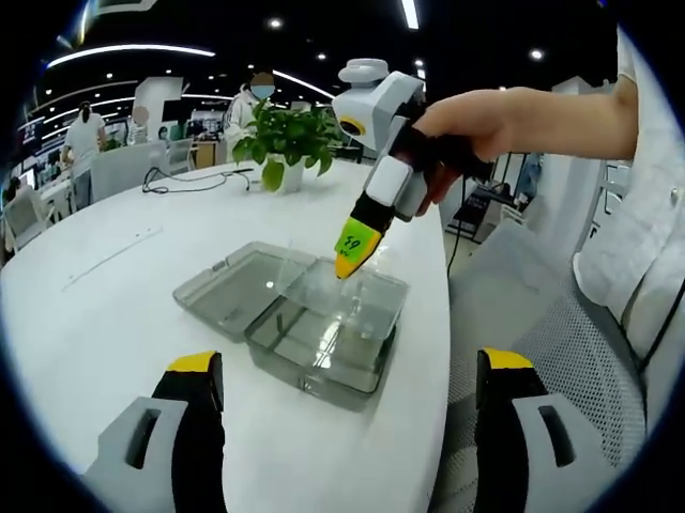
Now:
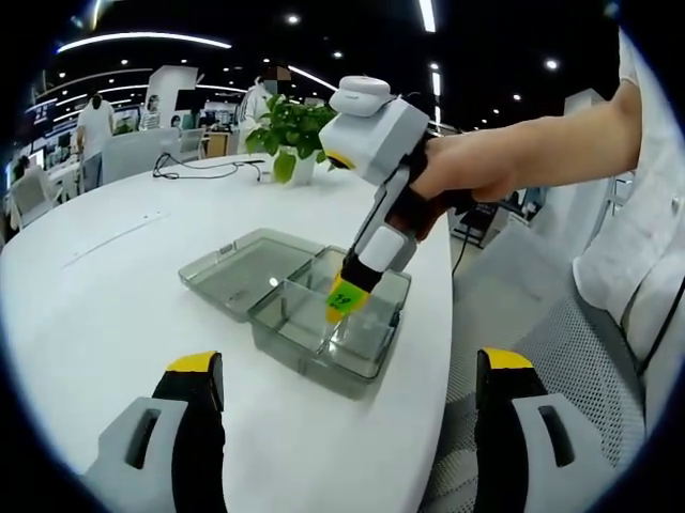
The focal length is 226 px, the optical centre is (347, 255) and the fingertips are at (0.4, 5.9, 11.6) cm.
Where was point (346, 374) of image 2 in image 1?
[345, 390]
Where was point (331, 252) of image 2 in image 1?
[323, 263]
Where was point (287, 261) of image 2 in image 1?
[280, 275]
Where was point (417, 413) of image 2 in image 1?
[420, 420]
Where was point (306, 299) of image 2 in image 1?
[301, 314]
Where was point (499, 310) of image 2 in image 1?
[496, 310]
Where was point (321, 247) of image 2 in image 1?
[313, 258]
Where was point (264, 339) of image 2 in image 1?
[262, 358]
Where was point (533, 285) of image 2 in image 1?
[530, 282]
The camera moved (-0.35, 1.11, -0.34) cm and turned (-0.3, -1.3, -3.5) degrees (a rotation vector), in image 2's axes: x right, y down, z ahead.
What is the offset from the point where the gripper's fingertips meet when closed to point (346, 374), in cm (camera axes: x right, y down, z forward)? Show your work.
In image 1: (345, 390)
Lens distortion: too large to triangulate
Estimated depth ≈ 14.6 cm
Right of the camera ≈ -0.1 cm
Down from the camera ≈ 8.6 cm
From the fingertips = (right, down, depth) − fingertips = (-0.1, 8.6, 14.6) − (0.4, 5.9, 11.6) = (-0.5, 2.7, 3.0) cm
Between the fingers? no
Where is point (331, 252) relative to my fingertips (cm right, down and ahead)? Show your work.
In image 1: (323, 263)
Lens distortion: small
With the camera's turn undone = (323, 263) rotated by (0.3, 1.3, 3.5) degrees = (328, 260)
Parallax in y = 260 − 252 = 8 px, too small to triangulate
Estimated depth ≈ 29.7 cm
Right of the camera = (x − centre x) × depth ÷ focal length = (331 − 347) × 29.7 ÷ 226 = -2.1 cm
Down from the camera = (y − centre y) × depth ÷ focal length = (252 − 255) × 29.7 ÷ 226 = -0.4 cm
From the fingertips = (right, down, depth) − fingertips = (-2.1, -0.4, 29.7) − (0.4, 5.9, 11.6) = (-2.5, -6.3, 18.1) cm
Between the fingers? no
